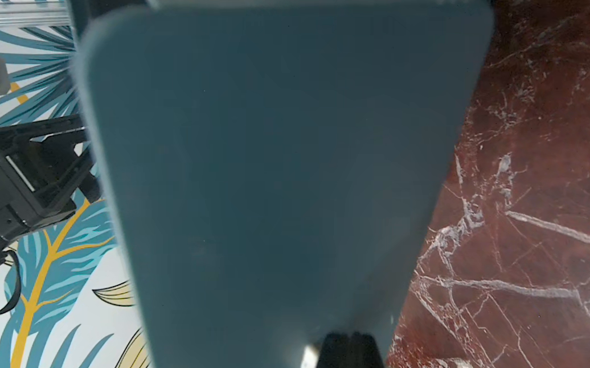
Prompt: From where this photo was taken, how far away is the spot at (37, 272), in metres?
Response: 0.756m.

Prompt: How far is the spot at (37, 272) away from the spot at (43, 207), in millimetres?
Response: 546mm.

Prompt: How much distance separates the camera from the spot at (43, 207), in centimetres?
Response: 29.6cm.

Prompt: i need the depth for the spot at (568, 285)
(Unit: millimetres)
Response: 223mm.

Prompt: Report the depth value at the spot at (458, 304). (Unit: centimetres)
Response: 32.8cm.

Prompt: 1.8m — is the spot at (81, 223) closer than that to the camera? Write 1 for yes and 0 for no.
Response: 1

